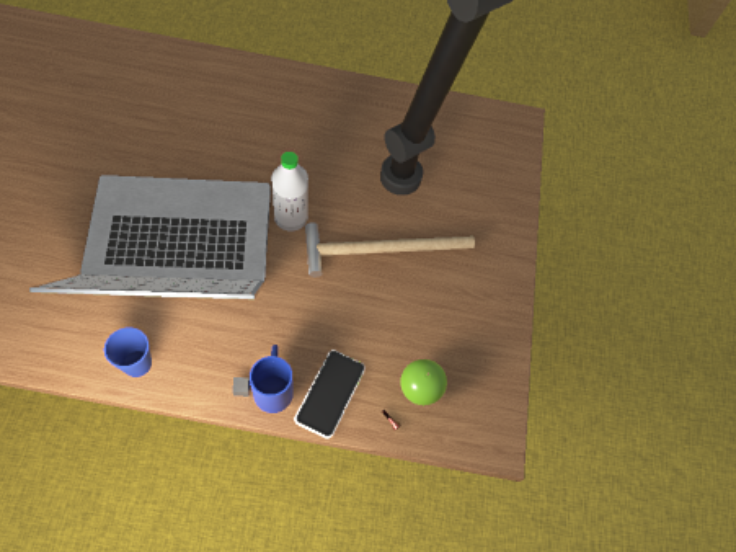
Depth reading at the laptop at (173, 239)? It's 1.26 m away.
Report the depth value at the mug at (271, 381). Looks like 1.15 m.
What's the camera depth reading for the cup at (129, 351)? Maybe 1.15 m.
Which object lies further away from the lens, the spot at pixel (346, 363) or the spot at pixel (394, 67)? The spot at pixel (394, 67) is more distant.
